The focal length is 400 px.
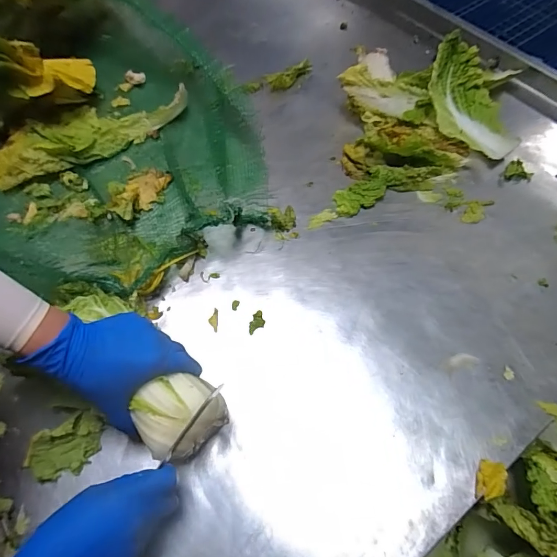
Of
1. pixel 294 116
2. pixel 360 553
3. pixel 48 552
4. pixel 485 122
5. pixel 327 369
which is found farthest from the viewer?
pixel 294 116

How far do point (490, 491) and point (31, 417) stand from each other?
0.547m

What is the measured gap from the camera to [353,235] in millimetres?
621

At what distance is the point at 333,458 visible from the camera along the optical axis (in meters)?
0.473

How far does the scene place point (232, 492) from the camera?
18.03 inches

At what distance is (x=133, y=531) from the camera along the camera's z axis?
1.164ft

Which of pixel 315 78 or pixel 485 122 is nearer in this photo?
pixel 485 122

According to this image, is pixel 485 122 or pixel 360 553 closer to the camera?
pixel 360 553

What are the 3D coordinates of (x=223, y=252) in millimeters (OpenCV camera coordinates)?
(-85, -40, 609)

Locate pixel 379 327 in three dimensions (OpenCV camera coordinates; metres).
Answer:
(0.139, 0.067, 0.545)

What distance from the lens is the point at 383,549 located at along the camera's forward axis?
1.375 ft

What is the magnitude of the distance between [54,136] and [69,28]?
1.232ft

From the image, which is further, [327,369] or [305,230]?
[305,230]

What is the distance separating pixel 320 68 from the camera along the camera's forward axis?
32.22 inches

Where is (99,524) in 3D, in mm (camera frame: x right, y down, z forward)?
(-155, 214, 346)

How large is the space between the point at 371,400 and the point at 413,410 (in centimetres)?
5.1

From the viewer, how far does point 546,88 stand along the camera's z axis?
0.731 m

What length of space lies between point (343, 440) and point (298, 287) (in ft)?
0.700

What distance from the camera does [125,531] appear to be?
351 mm

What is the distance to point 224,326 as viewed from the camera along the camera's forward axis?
560mm

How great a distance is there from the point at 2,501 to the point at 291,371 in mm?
361

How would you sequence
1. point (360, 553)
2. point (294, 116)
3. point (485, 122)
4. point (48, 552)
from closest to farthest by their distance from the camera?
point (48, 552) < point (360, 553) < point (485, 122) < point (294, 116)

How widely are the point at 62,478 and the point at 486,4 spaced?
2.422 metres
